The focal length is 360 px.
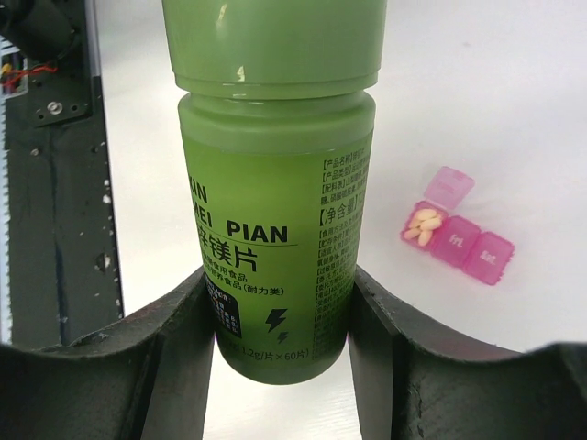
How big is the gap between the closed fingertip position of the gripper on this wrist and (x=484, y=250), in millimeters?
215

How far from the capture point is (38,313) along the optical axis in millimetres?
357

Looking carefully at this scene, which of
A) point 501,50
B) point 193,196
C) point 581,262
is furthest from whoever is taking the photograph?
point 501,50

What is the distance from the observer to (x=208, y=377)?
0.398 feet

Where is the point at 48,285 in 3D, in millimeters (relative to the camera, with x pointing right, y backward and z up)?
(-249, -361, -63)

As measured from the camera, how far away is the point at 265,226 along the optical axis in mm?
82

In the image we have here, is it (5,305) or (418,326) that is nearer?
(418,326)

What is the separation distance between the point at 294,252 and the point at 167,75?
0.37 m

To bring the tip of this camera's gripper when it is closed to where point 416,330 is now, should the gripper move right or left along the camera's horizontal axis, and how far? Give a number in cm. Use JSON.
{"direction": "right", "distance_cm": 3.2}

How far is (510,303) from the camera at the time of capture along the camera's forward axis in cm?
30.4

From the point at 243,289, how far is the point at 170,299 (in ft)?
0.08

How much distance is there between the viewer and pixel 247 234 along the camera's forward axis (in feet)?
0.28

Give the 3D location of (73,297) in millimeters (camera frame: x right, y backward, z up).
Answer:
(-220, -357, -75)

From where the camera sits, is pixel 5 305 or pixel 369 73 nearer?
pixel 369 73

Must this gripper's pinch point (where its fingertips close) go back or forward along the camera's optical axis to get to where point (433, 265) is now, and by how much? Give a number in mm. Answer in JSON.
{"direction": "forward", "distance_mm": 169}

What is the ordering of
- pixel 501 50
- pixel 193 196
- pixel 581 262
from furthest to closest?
pixel 501 50
pixel 581 262
pixel 193 196

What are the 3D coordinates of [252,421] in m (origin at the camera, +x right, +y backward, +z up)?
(-0.036, -0.316, -0.176)

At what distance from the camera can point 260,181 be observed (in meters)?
0.08

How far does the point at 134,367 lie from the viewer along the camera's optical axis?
6.3cm

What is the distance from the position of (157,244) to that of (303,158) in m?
0.32

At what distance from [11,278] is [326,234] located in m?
0.41

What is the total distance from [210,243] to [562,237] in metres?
0.33

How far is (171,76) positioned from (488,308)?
38.8cm

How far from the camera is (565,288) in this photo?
0.30m

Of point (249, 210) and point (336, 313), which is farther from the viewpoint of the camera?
point (336, 313)

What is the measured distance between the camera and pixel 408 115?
0.34 metres

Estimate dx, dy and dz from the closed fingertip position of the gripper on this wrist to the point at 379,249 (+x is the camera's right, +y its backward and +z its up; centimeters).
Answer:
(8.2, -17.7, -0.4)
